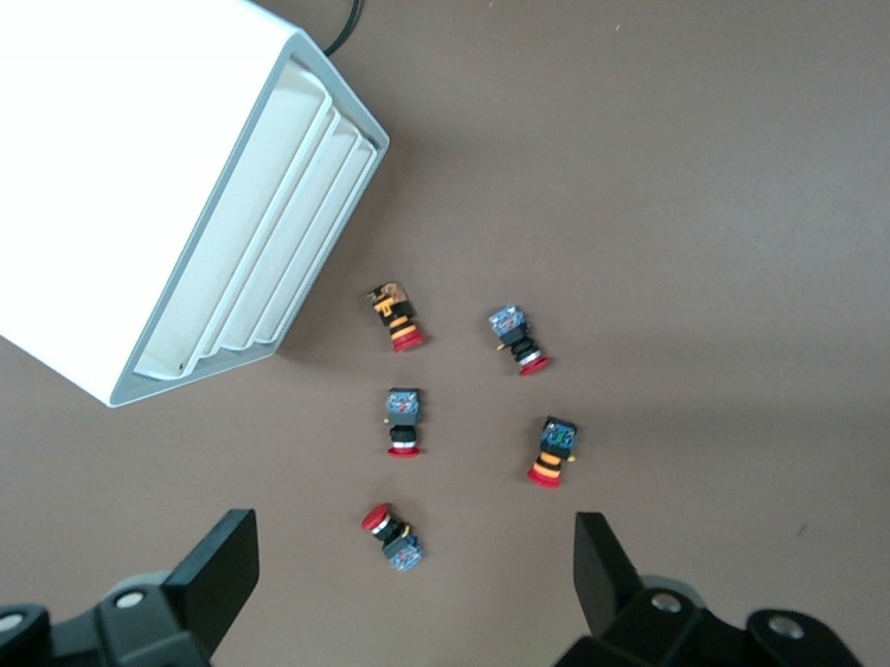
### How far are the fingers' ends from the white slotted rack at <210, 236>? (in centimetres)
29.6cm

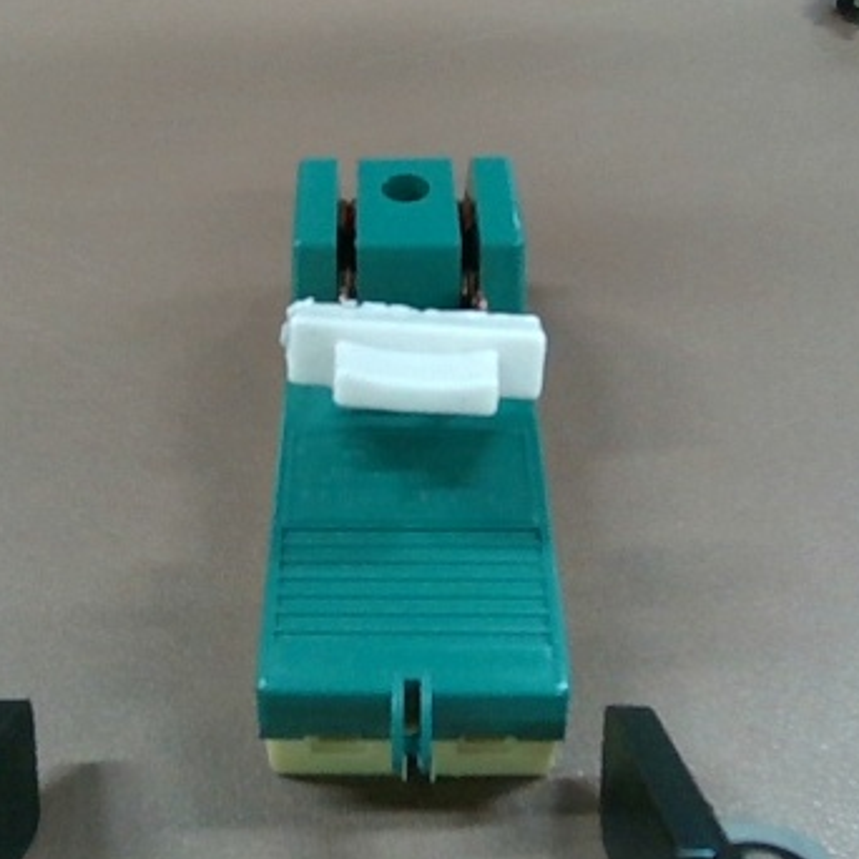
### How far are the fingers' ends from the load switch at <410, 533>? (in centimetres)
4.7cm

